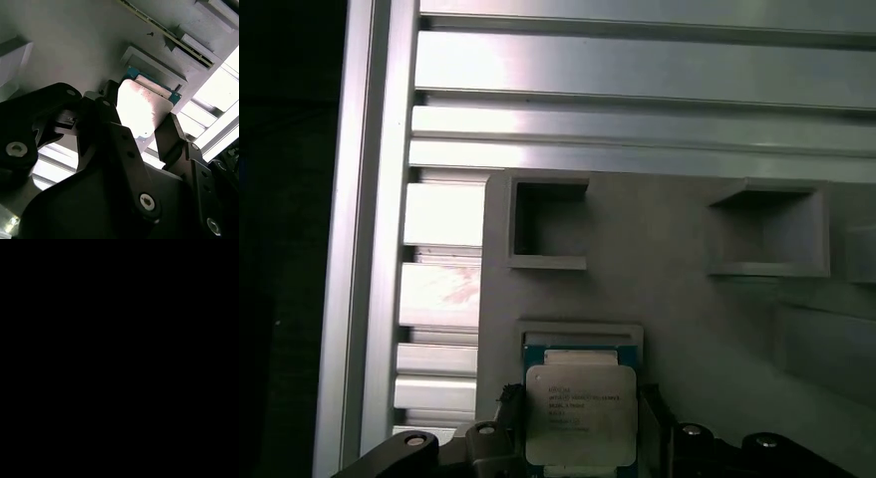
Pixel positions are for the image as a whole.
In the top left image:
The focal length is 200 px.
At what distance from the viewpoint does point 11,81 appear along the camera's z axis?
0.591 feet

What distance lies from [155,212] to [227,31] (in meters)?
0.14

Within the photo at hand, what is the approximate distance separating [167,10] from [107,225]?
142 mm

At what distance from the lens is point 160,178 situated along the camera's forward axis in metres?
0.09

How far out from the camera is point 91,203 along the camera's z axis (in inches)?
2.57

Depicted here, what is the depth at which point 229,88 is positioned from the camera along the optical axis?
0.580ft

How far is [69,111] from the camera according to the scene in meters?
0.10

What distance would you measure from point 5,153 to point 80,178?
0.085 ft

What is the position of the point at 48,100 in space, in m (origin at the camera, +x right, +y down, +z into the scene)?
(-0.034, -0.009, 0.096)

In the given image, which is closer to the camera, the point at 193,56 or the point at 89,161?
the point at 89,161

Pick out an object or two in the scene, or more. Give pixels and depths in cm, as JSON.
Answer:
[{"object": "cpu", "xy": [139, 106], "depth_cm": 14.5}]

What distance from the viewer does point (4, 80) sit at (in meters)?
0.15

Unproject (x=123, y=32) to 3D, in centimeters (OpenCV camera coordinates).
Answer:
(0.3, -6.6, 15.1)

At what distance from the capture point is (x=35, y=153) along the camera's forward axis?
6.9 cm

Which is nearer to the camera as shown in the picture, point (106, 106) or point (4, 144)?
point (4, 144)

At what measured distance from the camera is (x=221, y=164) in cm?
11.1

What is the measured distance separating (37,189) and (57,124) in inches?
1.66

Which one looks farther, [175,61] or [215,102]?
[215,102]
